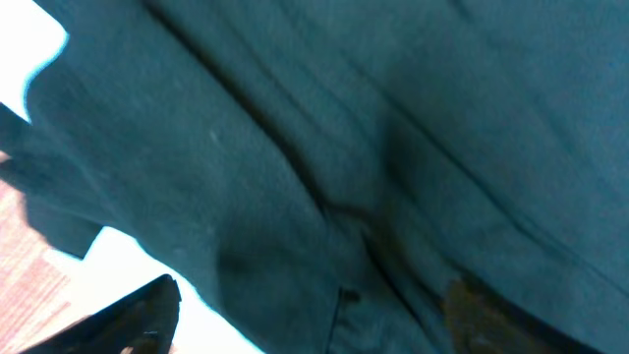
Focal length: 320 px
The dark cloth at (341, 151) is located 6.5cm from the end effector's fingertips.
